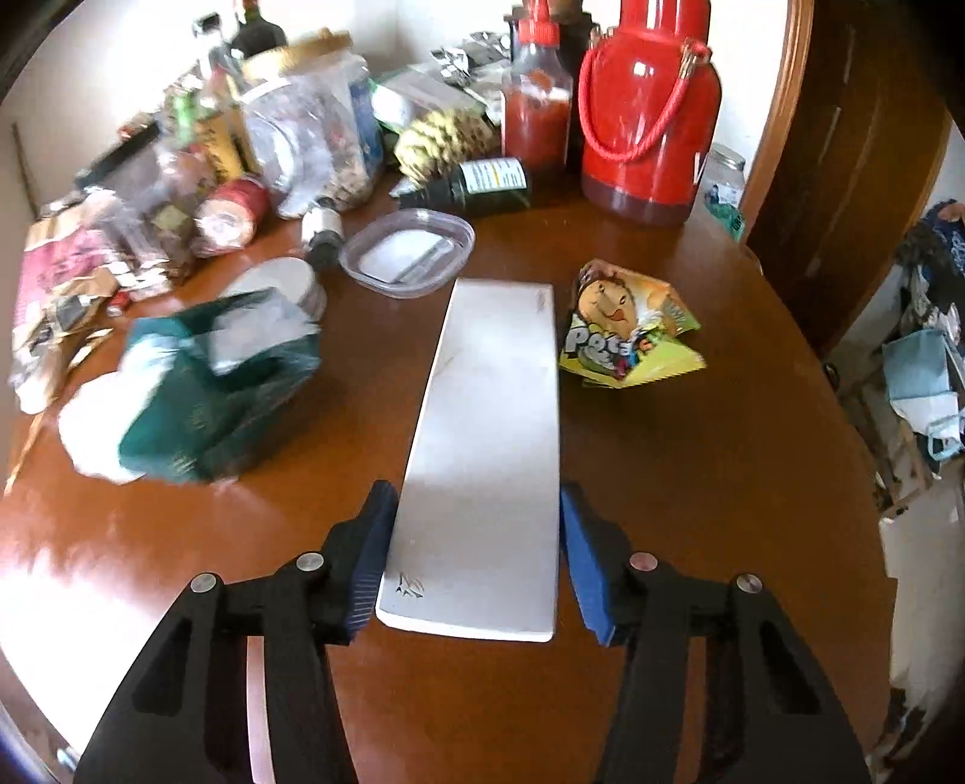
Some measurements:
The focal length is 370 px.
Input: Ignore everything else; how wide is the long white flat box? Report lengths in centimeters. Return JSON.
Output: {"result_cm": 4.8}
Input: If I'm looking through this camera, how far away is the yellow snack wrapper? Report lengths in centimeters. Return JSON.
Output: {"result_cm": 16.2}
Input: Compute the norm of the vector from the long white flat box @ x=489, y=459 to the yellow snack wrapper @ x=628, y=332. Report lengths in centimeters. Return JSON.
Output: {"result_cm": 9.6}
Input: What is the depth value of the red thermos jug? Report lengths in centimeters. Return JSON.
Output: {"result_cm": 17.3}
